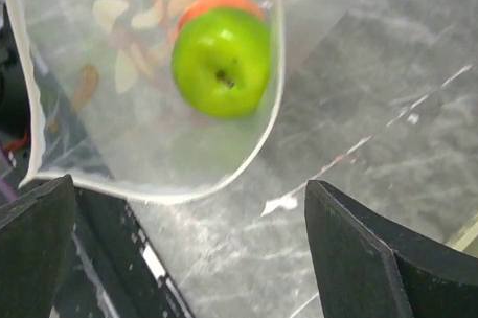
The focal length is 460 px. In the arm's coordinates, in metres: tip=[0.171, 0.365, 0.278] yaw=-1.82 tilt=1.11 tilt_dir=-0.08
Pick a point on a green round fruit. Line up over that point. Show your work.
Green round fruit: pixel (223, 43)
Where the gripper would land: (299, 214)
Error right in the image ≈ -0.025 m
Error up in the image ≈ 0.104 m
Image right, in the arm's axes = (cos(yaw), sin(yaw)) = (cos(-1.82), sin(-1.82)) = (-0.247, -0.969)
Image up, in the arm's axes = (-sin(yaw), cos(yaw)) = (0.969, -0.247)
Move = error right × image right + error up × image up = -0.025 × (-0.247, -0.969) + 0.104 × (0.969, -0.247) = (0.107, -0.001) m
Goal = tip + move = (0.171, 0.365) + (0.107, -0.001) = (0.278, 0.364) m
Length of the move = √(0.107² + (-0.001)²) = 0.107 m
Already lined up (within 0.02 m)? 0.107 ≥ 0.02, so no
